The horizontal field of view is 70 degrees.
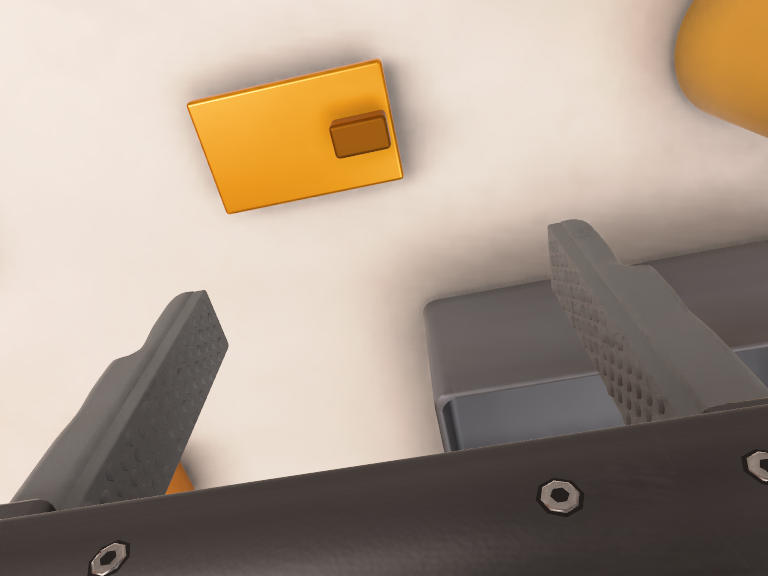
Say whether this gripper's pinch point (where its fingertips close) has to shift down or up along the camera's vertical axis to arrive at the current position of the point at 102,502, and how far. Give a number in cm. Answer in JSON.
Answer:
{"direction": "down", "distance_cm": 3.7}

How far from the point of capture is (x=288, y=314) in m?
0.319

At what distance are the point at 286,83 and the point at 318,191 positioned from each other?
0.051 metres

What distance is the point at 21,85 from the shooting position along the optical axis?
0.842ft

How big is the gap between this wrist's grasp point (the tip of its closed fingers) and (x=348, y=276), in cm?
15.5

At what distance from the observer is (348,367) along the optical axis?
0.338 m

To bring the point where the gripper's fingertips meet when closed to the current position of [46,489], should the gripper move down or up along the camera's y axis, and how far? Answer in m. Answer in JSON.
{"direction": "down", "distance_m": 0.034}

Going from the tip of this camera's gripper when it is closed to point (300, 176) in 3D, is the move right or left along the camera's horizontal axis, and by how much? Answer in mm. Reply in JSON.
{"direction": "left", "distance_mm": 38}

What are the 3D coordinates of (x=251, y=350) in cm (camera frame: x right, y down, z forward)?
(-8.1, 3.8, 33.2)

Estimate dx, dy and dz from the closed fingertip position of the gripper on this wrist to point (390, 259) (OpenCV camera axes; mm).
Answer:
(5, -16, 149)

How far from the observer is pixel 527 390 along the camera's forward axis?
0.343 metres

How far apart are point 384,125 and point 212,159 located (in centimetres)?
8.4

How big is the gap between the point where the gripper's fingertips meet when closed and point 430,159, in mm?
140

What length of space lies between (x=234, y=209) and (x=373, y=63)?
0.315 ft

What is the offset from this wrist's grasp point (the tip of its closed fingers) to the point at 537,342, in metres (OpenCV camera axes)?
(0.074, 0.026, 0.105)

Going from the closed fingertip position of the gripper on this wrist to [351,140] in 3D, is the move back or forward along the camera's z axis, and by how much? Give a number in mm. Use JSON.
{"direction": "forward", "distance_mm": 83}

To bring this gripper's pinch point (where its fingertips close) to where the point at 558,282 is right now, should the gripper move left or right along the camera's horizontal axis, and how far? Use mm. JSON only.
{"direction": "right", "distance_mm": 47}

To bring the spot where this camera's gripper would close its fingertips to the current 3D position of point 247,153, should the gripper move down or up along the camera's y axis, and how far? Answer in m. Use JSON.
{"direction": "up", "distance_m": 0.063}

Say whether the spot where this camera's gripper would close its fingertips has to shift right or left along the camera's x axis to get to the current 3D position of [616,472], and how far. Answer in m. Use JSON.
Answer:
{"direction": "right", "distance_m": 0.026}

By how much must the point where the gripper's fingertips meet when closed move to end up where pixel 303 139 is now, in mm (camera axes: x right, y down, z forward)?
(-36, -69, 99)
